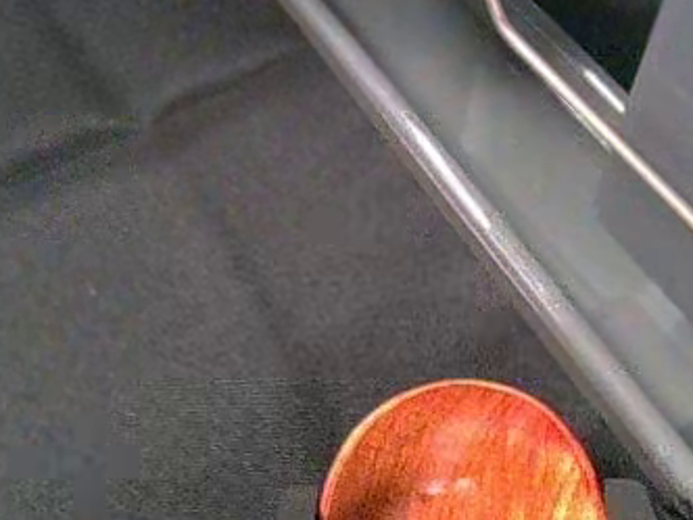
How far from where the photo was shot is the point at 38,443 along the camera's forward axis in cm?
20.9

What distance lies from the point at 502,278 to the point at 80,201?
124mm

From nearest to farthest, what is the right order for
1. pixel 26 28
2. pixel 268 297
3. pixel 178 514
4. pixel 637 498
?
pixel 637 498
pixel 178 514
pixel 268 297
pixel 26 28

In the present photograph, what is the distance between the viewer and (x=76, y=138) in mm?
258

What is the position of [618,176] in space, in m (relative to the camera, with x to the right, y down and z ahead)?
(0.057, -0.018, 0.168)

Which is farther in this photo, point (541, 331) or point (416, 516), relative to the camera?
point (541, 331)

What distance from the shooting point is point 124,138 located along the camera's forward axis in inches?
10.11

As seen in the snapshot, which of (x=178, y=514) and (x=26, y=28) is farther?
(x=26, y=28)

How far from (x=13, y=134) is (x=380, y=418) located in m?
0.153

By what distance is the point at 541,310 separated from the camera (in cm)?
20.0

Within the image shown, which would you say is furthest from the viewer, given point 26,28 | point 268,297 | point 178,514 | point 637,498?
point 26,28

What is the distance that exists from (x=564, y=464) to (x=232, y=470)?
7.9 cm

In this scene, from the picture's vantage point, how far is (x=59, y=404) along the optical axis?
214mm

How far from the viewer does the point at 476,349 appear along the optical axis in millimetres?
217

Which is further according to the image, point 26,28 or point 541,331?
point 26,28

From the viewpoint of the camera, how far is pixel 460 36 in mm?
260

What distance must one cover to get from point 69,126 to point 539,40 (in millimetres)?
149

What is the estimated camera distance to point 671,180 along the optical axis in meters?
0.156

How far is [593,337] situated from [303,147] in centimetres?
10.6

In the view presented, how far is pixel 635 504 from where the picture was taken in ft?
0.549

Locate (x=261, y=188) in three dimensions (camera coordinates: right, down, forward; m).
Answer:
(-0.025, -0.021, 0.244)

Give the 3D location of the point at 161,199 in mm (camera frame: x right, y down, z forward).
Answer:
(-54, -18, 245)

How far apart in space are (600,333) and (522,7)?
0.116 metres
